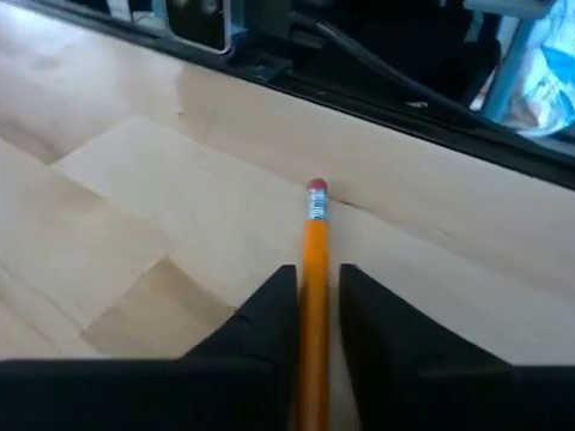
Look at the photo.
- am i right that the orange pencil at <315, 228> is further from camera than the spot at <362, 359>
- Yes.
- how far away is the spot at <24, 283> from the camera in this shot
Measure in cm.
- Roughly 9.0cm.
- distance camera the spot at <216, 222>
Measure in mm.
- Roughly 104mm.
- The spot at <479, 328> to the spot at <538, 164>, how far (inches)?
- Roughly 2.7in.
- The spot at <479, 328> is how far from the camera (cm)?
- Roughly 8.9cm.
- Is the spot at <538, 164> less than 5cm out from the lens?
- No.
